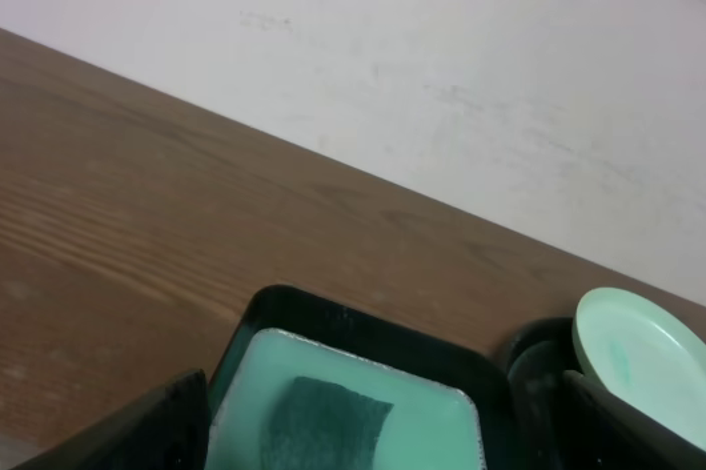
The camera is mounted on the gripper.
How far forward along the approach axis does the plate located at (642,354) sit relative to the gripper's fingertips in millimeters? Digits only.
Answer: 276
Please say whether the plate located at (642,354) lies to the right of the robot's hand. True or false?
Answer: true
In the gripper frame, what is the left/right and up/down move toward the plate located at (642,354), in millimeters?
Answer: 270 right; 230 down
